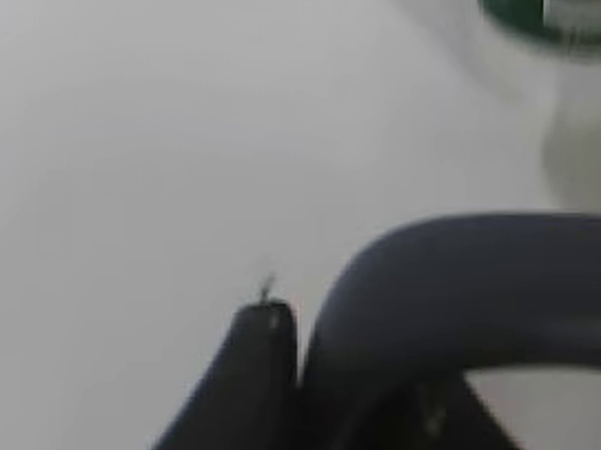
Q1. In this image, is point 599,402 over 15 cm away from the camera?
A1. Yes

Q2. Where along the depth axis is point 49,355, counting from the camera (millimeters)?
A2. 258 mm from the camera.

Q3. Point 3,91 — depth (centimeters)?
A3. I'd estimate 32.6 cm.

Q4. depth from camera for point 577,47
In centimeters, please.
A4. It's roughly 28.1 cm from the lens.

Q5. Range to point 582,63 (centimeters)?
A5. I'd estimate 28.5 cm.

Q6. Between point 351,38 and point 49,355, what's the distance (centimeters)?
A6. I'd say 13.7 cm.

